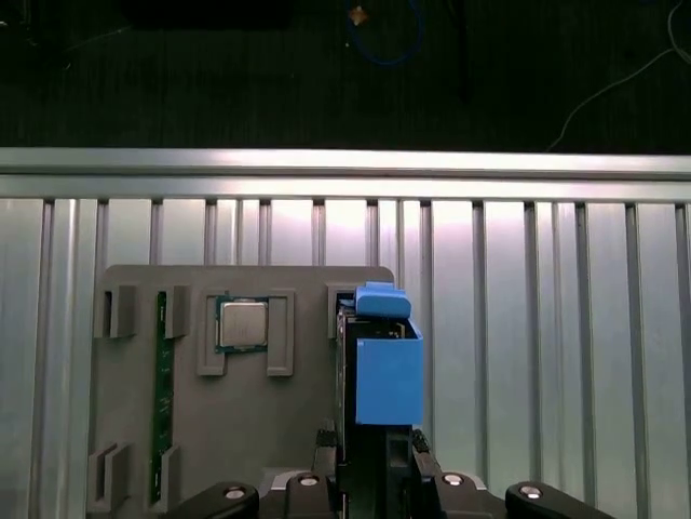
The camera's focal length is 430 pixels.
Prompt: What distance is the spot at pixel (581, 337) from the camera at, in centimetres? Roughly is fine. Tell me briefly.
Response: About 32 cm.

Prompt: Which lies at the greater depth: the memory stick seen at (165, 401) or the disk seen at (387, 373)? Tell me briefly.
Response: Looks like the memory stick.

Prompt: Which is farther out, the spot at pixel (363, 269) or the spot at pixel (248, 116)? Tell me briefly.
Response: The spot at pixel (248, 116), I'd say.

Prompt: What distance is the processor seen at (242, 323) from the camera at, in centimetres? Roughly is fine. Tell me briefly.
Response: The depth is 29 cm.

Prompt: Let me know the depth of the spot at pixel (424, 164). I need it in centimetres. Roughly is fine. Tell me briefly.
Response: It's 32 cm away.

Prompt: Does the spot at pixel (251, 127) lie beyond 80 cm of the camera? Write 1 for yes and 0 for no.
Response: 1

